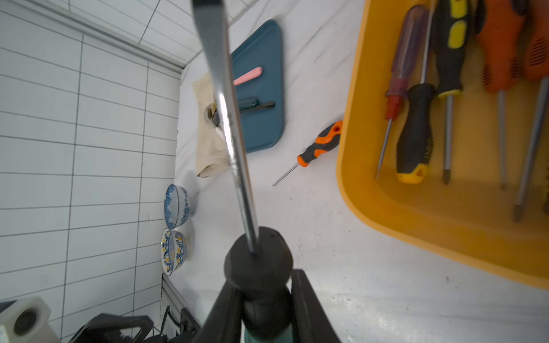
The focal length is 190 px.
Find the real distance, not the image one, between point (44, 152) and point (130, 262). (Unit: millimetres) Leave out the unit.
391
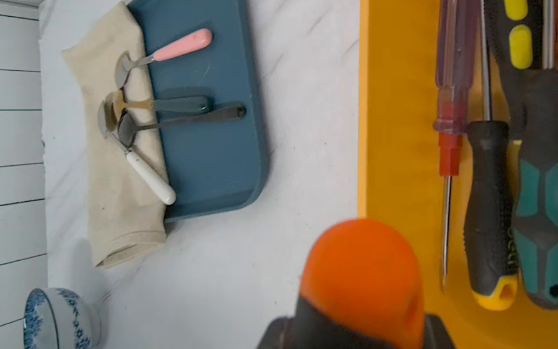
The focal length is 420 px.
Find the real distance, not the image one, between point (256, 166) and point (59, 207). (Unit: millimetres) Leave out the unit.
457
